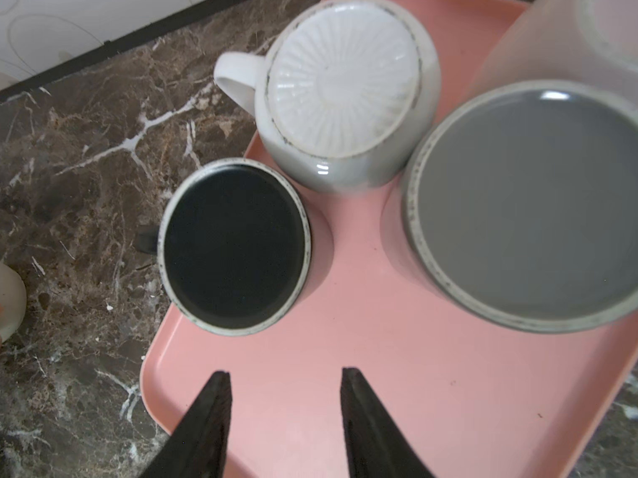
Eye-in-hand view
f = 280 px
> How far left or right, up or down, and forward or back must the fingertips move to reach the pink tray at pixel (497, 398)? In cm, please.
right by 13.7 centimeters; down by 8.7 centimeters; forward by 5.1 centimeters
